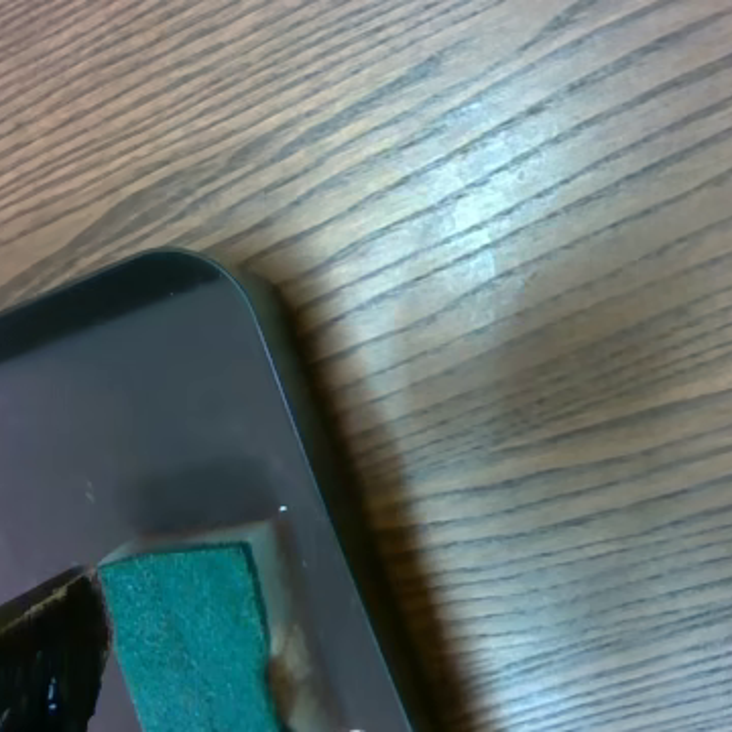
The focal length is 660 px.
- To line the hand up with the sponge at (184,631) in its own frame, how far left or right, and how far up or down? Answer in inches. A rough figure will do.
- Go 3in left and 4in down.
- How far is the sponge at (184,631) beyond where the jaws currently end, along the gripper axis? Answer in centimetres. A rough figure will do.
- Close to 8cm.
